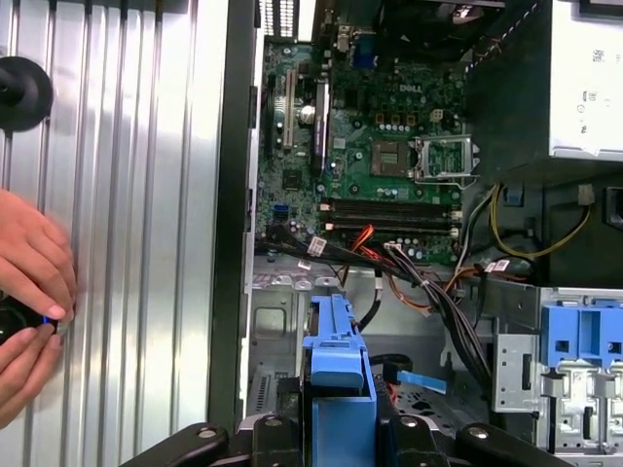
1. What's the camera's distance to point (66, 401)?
43.1 centimeters.
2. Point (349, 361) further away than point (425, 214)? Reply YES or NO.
NO.
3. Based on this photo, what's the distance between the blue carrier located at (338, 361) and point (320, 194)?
32.4 centimeters.
